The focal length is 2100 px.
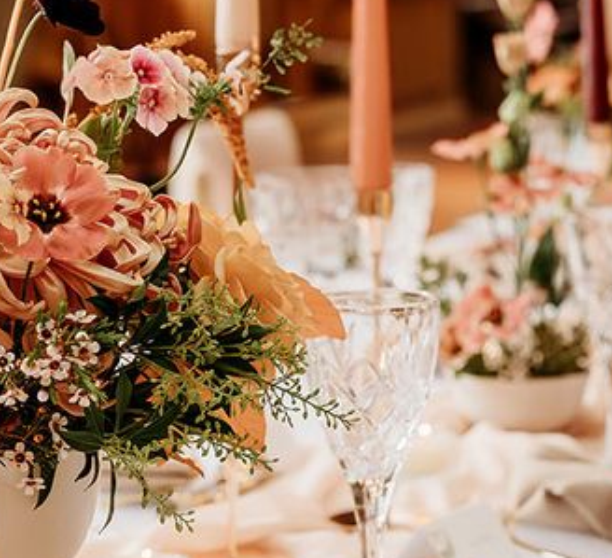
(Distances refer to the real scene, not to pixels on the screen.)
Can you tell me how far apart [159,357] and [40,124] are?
0.46 ft

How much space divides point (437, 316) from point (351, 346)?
68 millimetres

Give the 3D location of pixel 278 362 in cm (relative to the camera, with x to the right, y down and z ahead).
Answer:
(-2, 5, 119)

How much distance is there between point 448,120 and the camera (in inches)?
482

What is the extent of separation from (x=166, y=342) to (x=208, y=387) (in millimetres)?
37

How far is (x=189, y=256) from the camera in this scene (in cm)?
117

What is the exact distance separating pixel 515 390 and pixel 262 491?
39cm

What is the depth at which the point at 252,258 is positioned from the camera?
118cm

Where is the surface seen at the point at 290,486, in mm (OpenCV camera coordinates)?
(-14, 177, 1802)

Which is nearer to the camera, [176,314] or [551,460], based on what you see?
[176,314]

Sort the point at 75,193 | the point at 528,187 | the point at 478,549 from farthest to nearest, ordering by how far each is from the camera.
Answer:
1. the point at 528,187
2. the point at 478,549
3. the point at 75,193

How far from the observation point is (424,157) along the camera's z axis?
11.0 meters

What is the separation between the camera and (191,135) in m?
1.20

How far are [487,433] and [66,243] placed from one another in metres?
0.97

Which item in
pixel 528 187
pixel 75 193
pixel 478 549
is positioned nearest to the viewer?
pixel 75 193

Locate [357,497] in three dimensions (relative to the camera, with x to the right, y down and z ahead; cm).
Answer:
(3, 14, 137)

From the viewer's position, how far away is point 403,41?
457 inches

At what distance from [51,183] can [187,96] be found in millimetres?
128

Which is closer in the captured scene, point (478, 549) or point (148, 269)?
point (148, 269)

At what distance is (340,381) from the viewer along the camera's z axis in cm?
133

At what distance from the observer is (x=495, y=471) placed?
187cm

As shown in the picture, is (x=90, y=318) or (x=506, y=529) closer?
(x=90, y=318)

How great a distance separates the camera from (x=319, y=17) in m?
10.3
